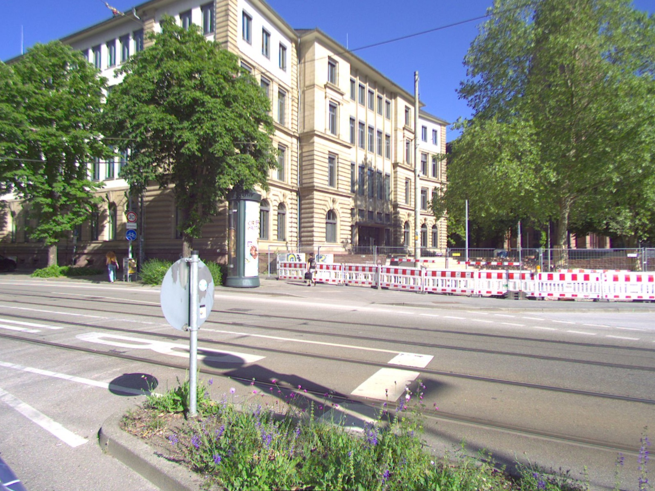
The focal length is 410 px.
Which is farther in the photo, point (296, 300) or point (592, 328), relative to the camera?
point (296, 300)

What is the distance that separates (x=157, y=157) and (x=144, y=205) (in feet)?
32.8

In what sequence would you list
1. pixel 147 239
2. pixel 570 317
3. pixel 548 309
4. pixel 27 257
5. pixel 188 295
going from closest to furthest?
1. pixel 570 317
2. pixel 548 309
3. pixel 188 295
4. pixel 147 239
5. pixel 27 257

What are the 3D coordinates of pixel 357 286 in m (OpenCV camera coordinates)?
(1.62, 2.14, 22.14)

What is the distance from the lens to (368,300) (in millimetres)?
14955

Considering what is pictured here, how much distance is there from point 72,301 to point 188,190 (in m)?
8.48

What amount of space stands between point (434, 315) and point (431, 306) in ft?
6.95

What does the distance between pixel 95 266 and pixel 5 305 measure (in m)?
21.7

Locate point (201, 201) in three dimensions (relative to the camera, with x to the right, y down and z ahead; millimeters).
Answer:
(-6062, -2048, 19327)

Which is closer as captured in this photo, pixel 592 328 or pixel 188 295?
pixel 592 328

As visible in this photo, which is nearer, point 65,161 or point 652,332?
point 652,332

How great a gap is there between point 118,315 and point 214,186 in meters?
10.2

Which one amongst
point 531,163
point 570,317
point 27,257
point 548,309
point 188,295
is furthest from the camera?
point 27,257

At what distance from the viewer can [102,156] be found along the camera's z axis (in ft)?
84.3

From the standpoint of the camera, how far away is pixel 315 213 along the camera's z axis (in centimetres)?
3349

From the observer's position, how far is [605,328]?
9.26 m

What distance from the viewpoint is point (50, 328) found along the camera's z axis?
790 centimetres

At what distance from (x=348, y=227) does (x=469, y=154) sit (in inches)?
497

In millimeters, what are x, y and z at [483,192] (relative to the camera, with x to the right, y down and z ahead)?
(10155, -3380, 27310)

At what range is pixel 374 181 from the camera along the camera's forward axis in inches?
1678

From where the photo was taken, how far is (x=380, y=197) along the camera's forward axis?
43996 millimetres

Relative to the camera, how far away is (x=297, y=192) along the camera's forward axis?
3419 centimetres

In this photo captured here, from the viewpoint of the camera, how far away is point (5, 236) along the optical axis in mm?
37858
